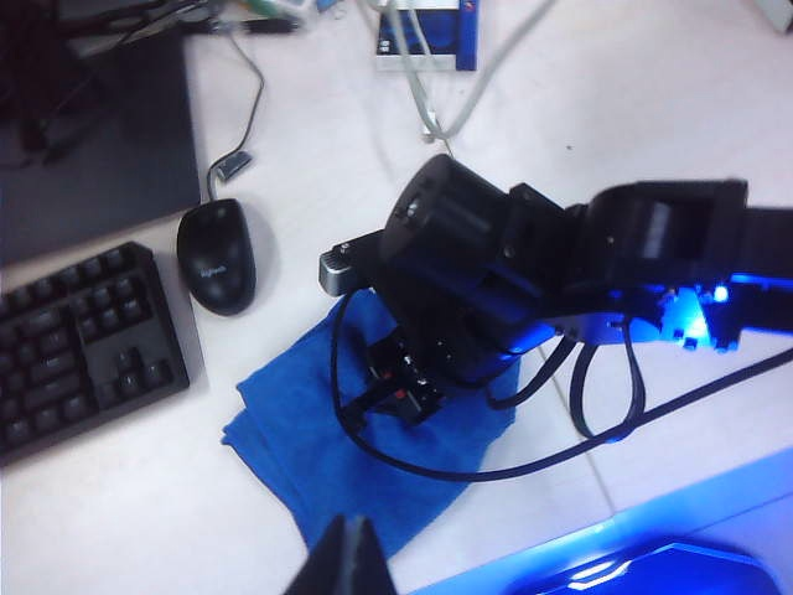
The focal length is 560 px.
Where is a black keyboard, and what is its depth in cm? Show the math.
Pixel: (89, 346)
Endpoints: (42, 278), (102, 422)
Span in the image = √((102 − 42)² + (422 − 278)²) = 156 px
Actual span ≈ 13.1 cm
Depth = focal length × actual span / span in the image = 560 × 13.1 / 156 = 47.0 cm
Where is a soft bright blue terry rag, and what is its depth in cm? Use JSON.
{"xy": [288, 436], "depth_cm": 42.1}
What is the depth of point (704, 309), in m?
0.209
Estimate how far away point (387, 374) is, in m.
0.345
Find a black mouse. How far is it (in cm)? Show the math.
Pixel: (213, 241)
Endpoints: (203, 204), (228, 315)
Span in the image = √((228 − 203)² + (315 − 204)²) = 114 px
Actual span ≈ 10.4 cm
Depth = focal length × actual span / span in the image = 560 × 10.4 / 114 = 51.1 cm
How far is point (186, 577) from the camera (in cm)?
42.3
